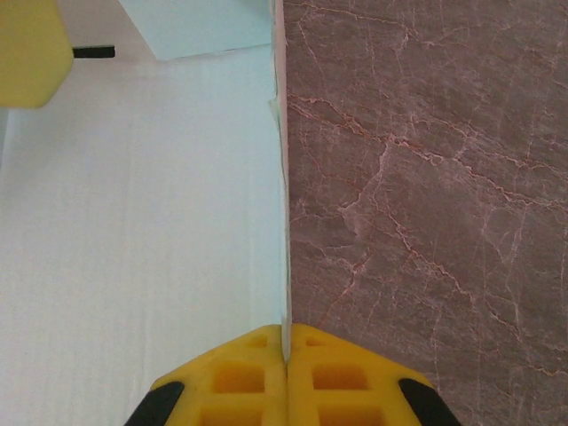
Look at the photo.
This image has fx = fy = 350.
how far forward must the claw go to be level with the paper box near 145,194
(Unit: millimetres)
~50 millimetres
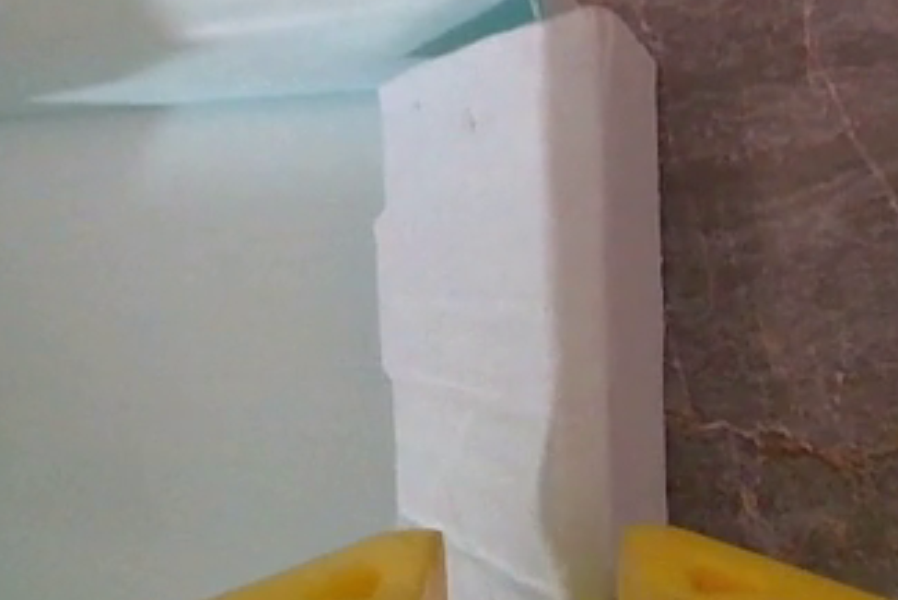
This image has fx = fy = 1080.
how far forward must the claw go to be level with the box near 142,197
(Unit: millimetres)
~77 millimetres
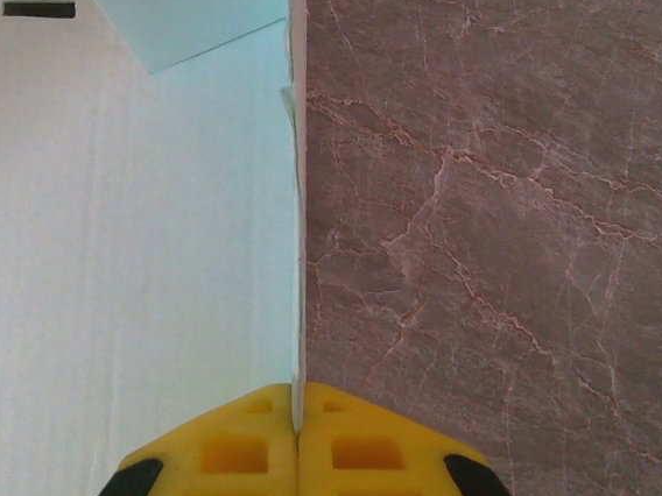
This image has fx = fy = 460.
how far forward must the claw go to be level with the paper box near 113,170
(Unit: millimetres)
~58 millimetres
